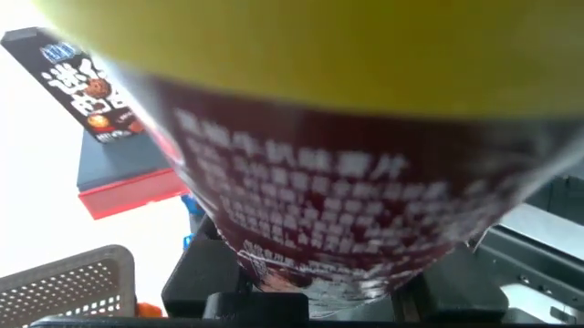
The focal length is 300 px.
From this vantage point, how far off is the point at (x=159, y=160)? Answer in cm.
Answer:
36.3
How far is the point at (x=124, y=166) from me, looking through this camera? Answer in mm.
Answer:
357
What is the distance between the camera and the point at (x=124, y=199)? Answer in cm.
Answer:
35.3
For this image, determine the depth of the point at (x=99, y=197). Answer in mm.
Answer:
342
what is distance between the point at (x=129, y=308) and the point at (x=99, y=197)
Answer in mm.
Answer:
139
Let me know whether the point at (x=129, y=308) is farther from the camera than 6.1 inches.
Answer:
yes
